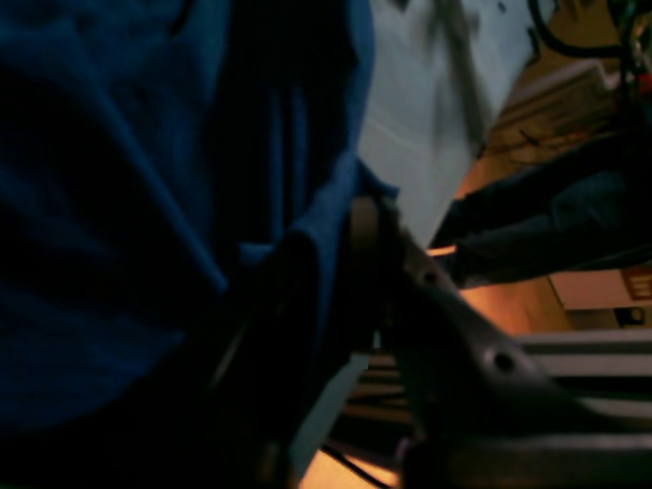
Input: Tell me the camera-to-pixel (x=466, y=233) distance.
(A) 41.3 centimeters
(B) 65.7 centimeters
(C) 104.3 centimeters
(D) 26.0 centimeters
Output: C
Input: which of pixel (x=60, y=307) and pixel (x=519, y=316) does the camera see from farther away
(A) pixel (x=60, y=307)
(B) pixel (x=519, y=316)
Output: B
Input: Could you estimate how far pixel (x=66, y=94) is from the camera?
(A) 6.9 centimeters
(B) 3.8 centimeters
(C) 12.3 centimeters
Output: C
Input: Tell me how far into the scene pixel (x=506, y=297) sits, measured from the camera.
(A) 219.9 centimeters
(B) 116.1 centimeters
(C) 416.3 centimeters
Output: A
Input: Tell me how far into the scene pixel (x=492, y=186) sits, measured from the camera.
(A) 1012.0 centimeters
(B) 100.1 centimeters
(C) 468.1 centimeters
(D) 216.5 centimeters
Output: B
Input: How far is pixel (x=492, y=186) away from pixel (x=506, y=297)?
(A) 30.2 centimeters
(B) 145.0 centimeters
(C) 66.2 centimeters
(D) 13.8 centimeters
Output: B
